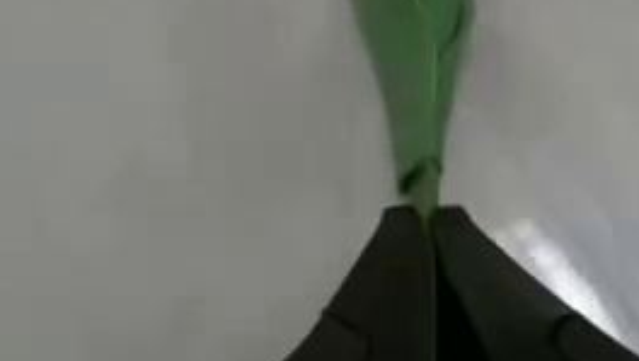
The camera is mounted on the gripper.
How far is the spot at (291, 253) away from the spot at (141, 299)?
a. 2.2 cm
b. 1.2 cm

a

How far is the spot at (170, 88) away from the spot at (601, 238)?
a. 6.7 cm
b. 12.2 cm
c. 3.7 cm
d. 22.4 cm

a

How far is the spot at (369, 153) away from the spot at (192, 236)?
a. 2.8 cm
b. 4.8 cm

a

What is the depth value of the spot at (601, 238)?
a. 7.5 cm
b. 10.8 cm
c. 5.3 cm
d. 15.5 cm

b

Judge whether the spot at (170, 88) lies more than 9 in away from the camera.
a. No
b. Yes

a

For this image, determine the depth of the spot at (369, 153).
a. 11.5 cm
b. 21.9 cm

a

